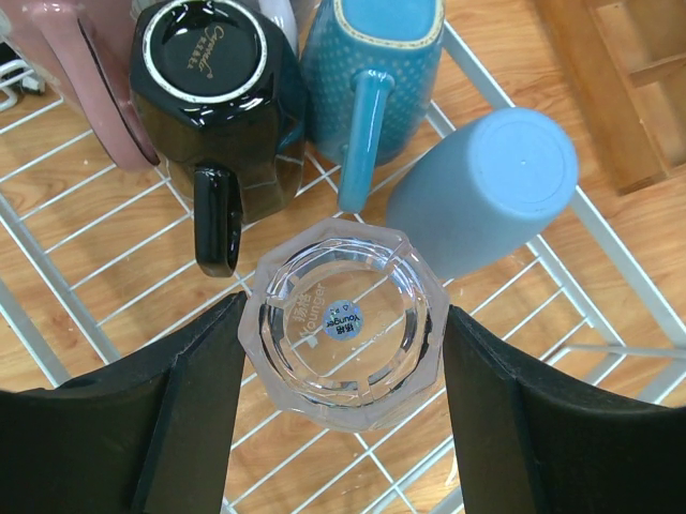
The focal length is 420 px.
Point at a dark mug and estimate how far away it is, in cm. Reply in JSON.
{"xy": [220, 93], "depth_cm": 15.8}
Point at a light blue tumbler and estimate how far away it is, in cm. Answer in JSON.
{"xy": [498, 179], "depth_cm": 17.4}
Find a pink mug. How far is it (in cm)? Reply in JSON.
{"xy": [75, 42], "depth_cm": 17.7}
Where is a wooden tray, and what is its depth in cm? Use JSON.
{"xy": [641, 31], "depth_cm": 37.8}
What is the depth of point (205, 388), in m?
0.097
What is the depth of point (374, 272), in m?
0.133
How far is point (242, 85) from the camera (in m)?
0.160
